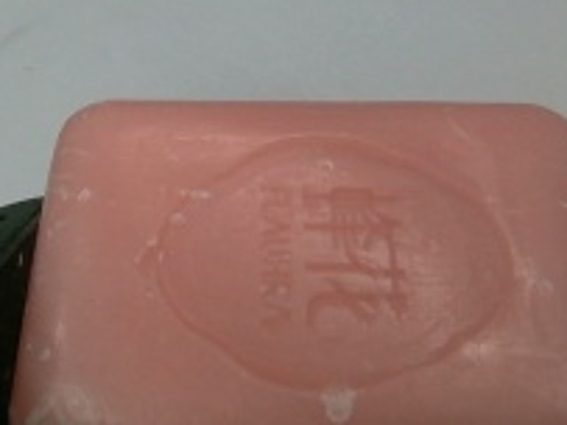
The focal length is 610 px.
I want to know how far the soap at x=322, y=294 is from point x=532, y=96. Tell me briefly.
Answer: approx 14.2 cm
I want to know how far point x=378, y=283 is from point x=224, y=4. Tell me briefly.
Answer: approx 16.8 cm
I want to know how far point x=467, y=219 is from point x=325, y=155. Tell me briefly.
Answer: approx 2.0 cm
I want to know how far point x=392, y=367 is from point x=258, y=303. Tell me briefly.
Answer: approx 1.7 cm
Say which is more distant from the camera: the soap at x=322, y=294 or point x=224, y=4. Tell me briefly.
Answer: My answer is point x=224, y=4.
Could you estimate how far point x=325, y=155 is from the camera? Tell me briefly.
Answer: I'd estimate 8.0 cm.
